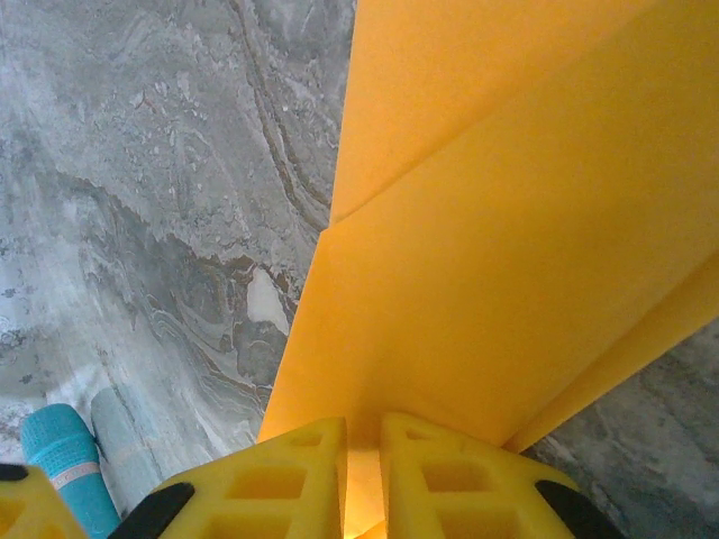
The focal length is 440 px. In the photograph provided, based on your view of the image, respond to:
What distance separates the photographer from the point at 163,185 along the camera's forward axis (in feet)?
0.543

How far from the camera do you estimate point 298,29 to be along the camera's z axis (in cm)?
9.7

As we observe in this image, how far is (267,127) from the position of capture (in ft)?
0.365

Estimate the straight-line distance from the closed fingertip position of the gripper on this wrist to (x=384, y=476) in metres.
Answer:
0.009

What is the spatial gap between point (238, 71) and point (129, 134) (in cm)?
9.2

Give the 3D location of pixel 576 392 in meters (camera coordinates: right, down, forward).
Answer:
(0.032, 0.018, 0.064)

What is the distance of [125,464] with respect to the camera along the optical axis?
293 mm

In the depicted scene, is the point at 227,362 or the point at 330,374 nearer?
the point at 330,374

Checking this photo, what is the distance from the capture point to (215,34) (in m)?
0.122

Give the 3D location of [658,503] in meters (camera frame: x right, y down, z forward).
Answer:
(0.042, 0.033, 0.061)

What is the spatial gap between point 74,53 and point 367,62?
8.29 inches

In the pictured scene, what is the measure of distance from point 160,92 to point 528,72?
136mm

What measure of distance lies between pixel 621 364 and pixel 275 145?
0.088m

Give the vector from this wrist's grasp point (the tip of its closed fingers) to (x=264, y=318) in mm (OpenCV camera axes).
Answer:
(-29, -21, 36)

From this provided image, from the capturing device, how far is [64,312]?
0.358 metres

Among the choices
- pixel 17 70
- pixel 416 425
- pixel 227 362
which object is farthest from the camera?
pixel 17 70

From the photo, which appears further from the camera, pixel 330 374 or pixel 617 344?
pixel 330 374

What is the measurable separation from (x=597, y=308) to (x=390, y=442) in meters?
0.042

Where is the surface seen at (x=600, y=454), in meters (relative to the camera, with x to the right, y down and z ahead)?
(0.036, 0.028, 0.065)

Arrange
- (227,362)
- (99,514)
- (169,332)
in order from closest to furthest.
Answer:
(227,362) → (169,332) → (99,514)

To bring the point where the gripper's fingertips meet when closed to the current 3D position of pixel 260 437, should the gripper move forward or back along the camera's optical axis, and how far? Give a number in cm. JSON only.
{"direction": "forward", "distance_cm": 3.7}

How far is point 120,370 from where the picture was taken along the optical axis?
258mm

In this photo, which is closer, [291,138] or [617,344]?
[617,344]

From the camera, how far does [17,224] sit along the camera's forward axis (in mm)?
470

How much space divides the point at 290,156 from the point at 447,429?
71 millimetres

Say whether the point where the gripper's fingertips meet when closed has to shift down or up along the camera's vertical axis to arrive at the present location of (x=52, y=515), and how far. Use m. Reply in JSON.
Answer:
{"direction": "down", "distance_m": 0.025}

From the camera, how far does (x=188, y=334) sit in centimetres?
17.3
